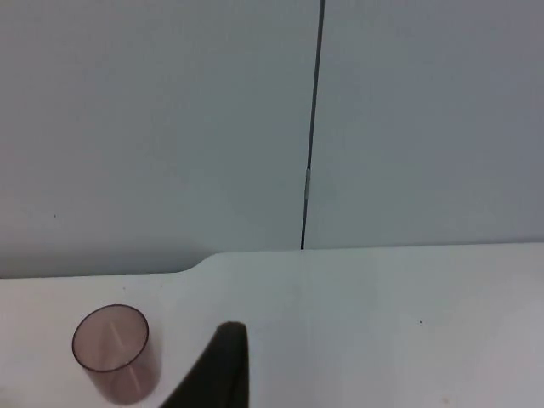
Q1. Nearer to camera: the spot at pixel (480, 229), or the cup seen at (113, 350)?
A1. the cup seen at (113, 350)

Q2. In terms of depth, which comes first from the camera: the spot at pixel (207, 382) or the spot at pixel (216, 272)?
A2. the spot at pixel (207, 382)

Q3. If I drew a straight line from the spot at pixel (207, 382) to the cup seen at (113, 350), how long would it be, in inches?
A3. about 19.1 inches

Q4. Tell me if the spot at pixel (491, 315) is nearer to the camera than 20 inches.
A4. no

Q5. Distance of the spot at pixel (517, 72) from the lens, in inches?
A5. about 19.2 inches

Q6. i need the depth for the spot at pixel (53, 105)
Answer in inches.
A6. about 19.2 inches

